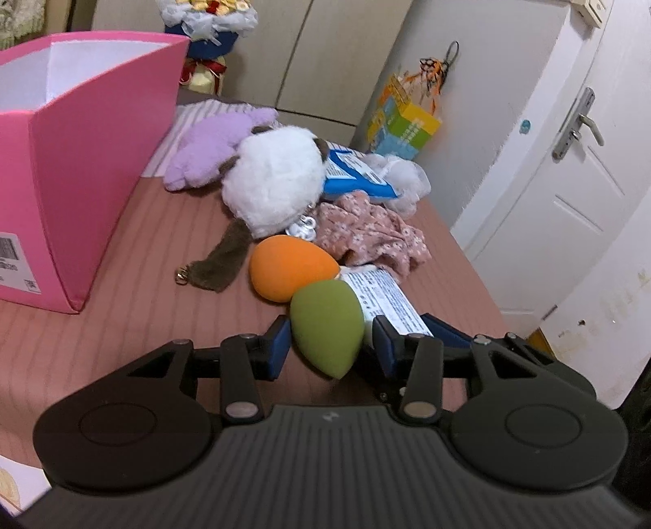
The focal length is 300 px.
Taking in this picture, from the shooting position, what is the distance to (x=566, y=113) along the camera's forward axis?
0.51 m

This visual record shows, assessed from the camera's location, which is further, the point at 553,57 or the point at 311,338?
the point at 553,57

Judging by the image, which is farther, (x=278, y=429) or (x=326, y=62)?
(x=326, y=62)

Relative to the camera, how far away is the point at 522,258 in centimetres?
83.8

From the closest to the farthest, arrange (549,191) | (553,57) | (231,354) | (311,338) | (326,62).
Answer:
(231,354)
(311,338)
(553,57)
(549,191)
(326,62)

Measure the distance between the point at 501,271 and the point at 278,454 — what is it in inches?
39.28

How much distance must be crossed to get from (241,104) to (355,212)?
39.4 centimetres

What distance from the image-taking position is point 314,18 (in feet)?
2.59

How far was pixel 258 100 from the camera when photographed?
952 millimetres

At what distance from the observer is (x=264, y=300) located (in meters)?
0.18

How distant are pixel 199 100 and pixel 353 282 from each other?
417 millimetres

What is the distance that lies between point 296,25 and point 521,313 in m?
1.43

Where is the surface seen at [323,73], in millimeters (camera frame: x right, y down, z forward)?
(-20, -632, 953)

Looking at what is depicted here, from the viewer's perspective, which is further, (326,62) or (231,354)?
(326,62)

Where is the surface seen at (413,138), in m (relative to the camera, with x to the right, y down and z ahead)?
(0.222, -0.295, 0.740)

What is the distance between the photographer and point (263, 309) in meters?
0.18

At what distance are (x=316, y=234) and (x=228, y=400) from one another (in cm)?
15.8

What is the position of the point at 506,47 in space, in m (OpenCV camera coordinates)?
(0.434, -0.497, 0.520)

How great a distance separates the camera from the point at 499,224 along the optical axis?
0.71m

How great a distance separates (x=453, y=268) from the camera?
0.30m

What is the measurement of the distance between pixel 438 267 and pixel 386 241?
10.4 cm

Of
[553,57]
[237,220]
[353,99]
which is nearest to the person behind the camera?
[237,220]
